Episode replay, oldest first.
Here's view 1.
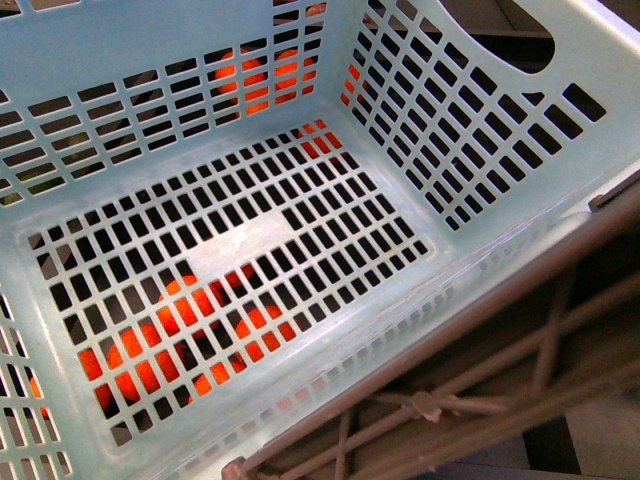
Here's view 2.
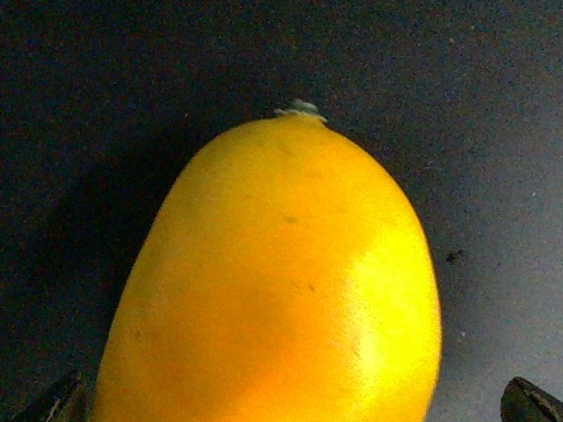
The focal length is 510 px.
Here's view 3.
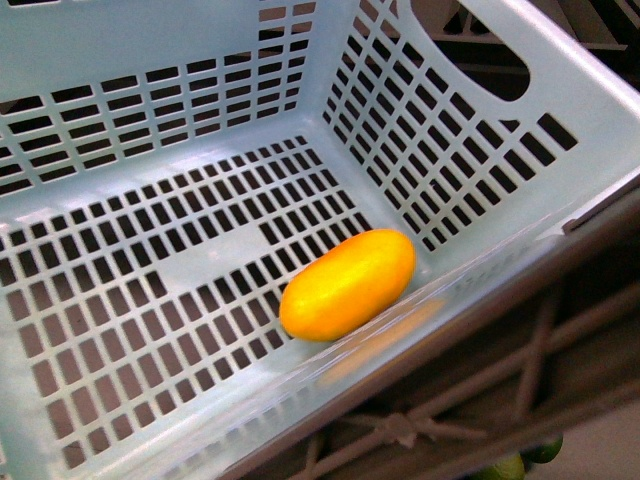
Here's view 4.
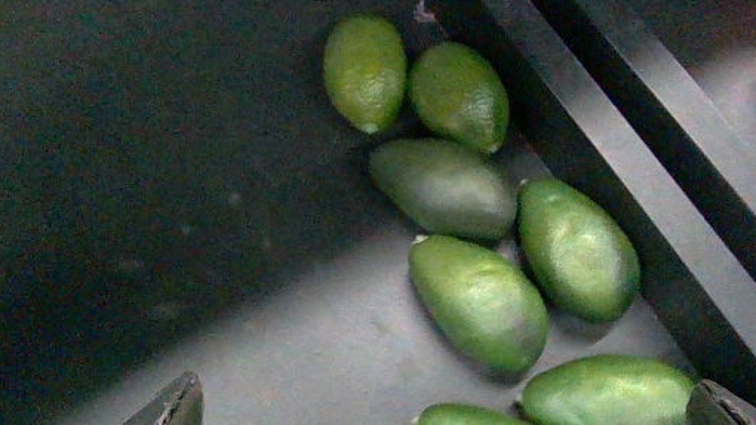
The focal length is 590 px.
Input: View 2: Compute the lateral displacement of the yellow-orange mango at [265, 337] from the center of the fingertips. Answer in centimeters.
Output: left by 0.6
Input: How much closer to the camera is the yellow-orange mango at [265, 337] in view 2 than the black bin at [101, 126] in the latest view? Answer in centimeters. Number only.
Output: 33.9
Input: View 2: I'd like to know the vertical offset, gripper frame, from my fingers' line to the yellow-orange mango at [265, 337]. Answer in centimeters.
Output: up by 2.4
